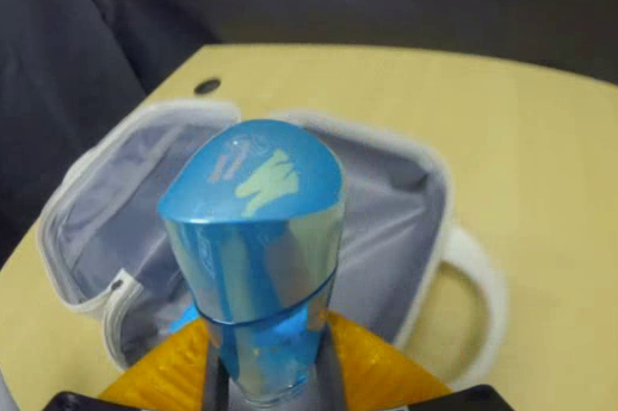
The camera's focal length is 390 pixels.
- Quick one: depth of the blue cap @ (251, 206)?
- about 7 centimeters
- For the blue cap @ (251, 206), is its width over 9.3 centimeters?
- no
